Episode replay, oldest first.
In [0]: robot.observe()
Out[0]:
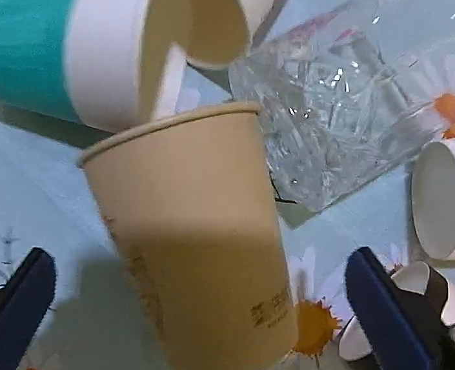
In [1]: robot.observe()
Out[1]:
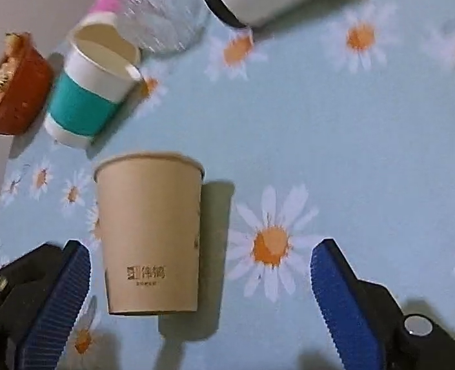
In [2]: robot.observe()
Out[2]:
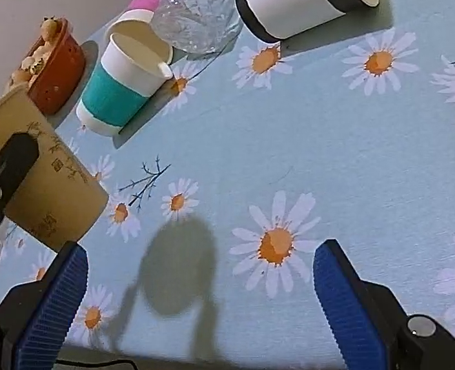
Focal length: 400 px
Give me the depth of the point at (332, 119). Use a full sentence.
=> The range from the camera to the point at (332, 119) is 24.5cm.
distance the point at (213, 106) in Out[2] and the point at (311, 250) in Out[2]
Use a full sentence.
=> The distance separating the point at (213, 106) in Out[2] and the point at (311, 250) in Out[2] is roughly 16.4cm.
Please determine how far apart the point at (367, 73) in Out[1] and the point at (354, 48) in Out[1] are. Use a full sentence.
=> The point at (367, 73) in Out[1] and the point at (354, 48) in Out[1] sit about 2.2cm from each other.
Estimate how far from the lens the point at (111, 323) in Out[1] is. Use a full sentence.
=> The distance between the camera and the point at (111, 323) in Out[1] comes out to 27.8cm.
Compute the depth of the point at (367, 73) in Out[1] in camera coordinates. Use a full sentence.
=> The depth of the point at (367, 73) in Out[1] is 20.9cm.
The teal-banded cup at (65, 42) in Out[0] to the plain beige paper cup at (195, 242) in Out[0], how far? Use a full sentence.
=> The teal-banded cup at (65, 42) in Out[0] and the plain beige paper cup at (195, 242) in Out[0] are 7.9cm apart.
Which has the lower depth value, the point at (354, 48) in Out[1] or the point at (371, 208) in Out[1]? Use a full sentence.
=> From the camera's viewpoint, the closer of the point at (354, 48) in Out[1] and the point at (371, 208) in Out[1] is the point at (371, 208) in Out[1].
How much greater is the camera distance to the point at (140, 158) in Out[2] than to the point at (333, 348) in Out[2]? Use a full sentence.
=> The range offset of the point at (140, 158) in Out[2] beyond the point at (333, 348) in Out[2] is 18.6cm.
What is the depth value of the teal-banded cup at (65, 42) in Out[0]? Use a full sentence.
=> The camera is separated from the teal-banded cup at (65, 42) in Out[0] by 12.0cm.
